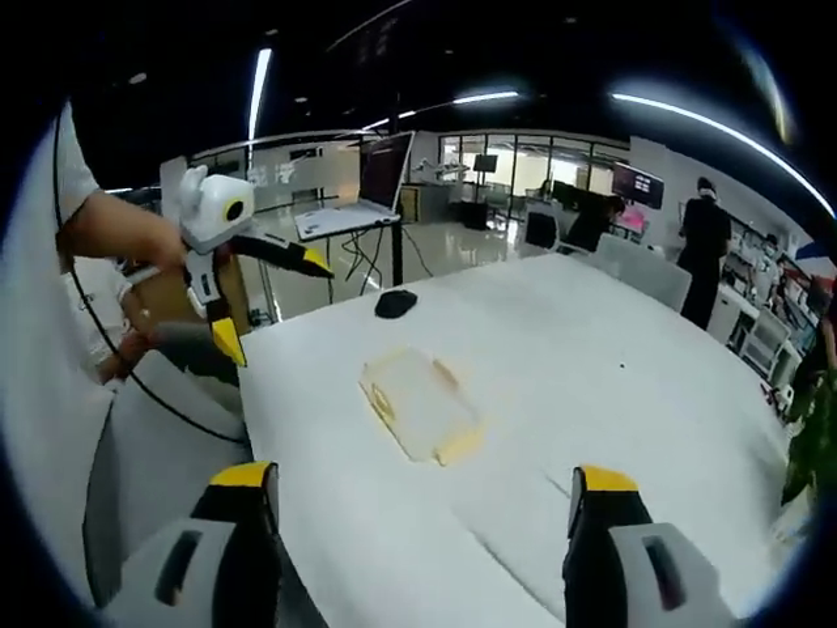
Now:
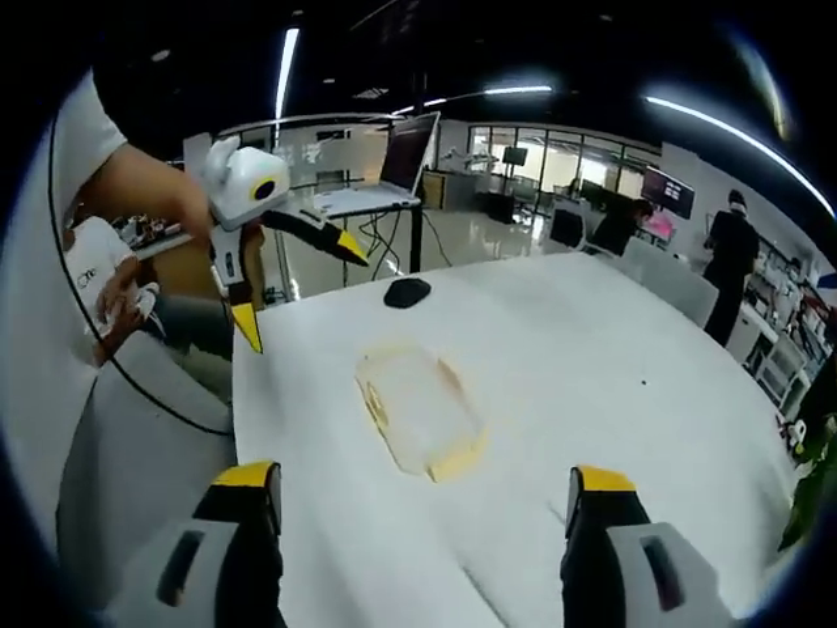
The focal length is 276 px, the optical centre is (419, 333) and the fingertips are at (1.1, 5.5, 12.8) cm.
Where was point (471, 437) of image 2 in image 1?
[471, 427]
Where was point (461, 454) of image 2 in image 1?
[462, 441]
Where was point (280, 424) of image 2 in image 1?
[293, 428]
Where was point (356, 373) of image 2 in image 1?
[360, 378]
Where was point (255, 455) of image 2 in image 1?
[264, 458]
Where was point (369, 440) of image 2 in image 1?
[377, 435]
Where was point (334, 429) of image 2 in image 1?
[345, 429]
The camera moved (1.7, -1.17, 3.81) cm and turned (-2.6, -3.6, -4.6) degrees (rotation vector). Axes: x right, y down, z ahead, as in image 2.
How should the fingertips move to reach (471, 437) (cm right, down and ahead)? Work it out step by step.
Match in image 1: (471, 427)
Lens distortion: too large to triangulate
Estimated depth: about 29.0 cm
Right of the camera: about 5.7 cm
Down from the camera: about 11.6 cm
From the fingertips = (right, down, depth) - fingertips = (5.7, 11.6, 29.0) - (1.1, 5.5, 12.8) = (4.6, 6.1, 16.2) cm
Between the fingers? no
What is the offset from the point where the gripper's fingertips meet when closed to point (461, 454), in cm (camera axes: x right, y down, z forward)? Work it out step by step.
Match in image 1: (462, 441)
Lens distortion: too large to triangulate
Estimated depth: about 27.2 cm
Right of the camera: about 4.4 cm
Down from the camera: about 12.9 cm
From the fingertips = (right, down, depth) - fingertips = (4.4, 12.9, 27.2) - (1.1, 5.5, 12.8) = (3.3, 7.4, 14.4) cm
Between the fingers? no
